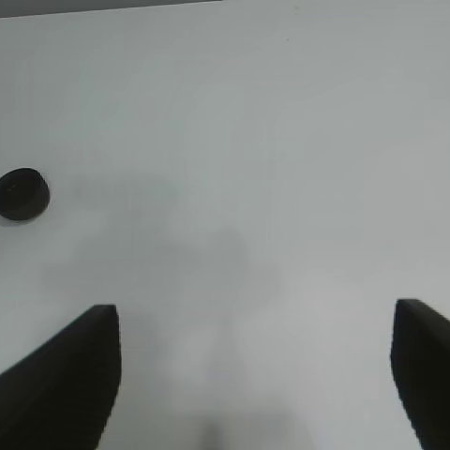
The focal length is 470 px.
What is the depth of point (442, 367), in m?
0.084
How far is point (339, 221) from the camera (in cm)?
40.0
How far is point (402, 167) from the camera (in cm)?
42.6
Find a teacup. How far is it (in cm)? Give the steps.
Position in the image: (20, 194)
Endpoints: (1, 215), (41, 175)
Size in pixels = sqrt((41 - 1)**2 + (215 - 175)**2) = 57 px
Physical size ~ 4.8 cm
Distance = focal length * physical size / size in pixels = 470 * 4.8 / 57 = 39.6 cm
